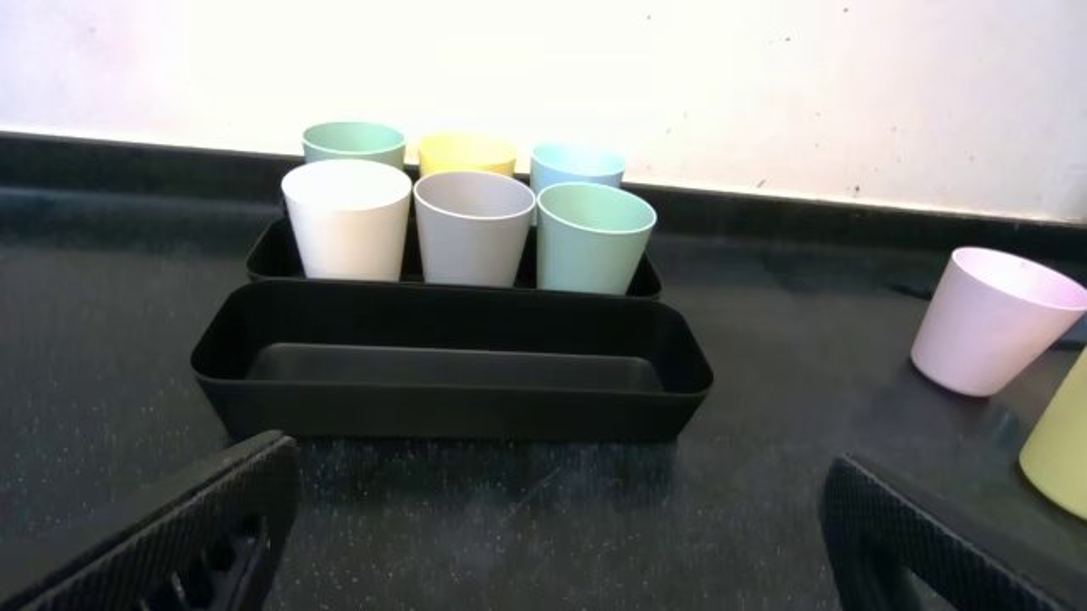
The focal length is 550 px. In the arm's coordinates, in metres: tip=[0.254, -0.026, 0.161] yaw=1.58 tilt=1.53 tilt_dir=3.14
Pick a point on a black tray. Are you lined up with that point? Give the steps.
Black tray: at (452, 367)
Where the gripper would land if lowered straight down: below the picture
Offset right in the picture ~ -0.044 m
Offset up in the picture ~ 0.202 m
Picture right, in the arm's axes = (cos(yaw), sin(yaw)) = (cos(1.58), sin(1.58)) = (-0.009, 1.000)
Picture up, in the arm's axes = (-sin(yaw), cos(yaw)) = (-1.000, -0.009)
Move = offset right * picture right + offset up * picture up = -0.044 * (-0.009, 1.000) + 0.202 * (-1.000, -0.009) = (-0.202, -0.046) m
New position = tip + move = (0.254, -0.026) + (-0.202, -0.046) = (0.052, -0.072) m
Length of the move = sqrt((-0.202)**2 + (-0.046)**2) = 0.207 m
Lined up (within 0.02 m)? 0.207 >= 0.02, so no
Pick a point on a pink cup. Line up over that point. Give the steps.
Pink cup: at (992, 318)
Where the gripper would land if lowered straight down: below the picture
Offset right in the picture ~ 0.283 m
Offset up in the picture ~ 0.243 m
Picture right, in the arm's axes = (cos(yaw), sin(yaw)) = (cos(1.58), sin(1.58)) = (-0.009, 1.000)
Picture up, in the arm's axes = (-sin(yaw), cos(yaw)) = (-1.000, -0.009)
Move = offset right * picture right + offset up * picture up = 0.283 * (-0.009, 1.000) + 0.243 * (-1.000, -0.009) = (-0.246, 0.281) m
New position = tip + move = (0.254, -0.026) + (-0.246, 0.281) = (0.008, 0.255) m
Length of the move = sqrt((-0.246)**2 + 0.281**2) = 0.373 m
Lined up already (within 0.02 m)? 0.373 >= 0.02, so no
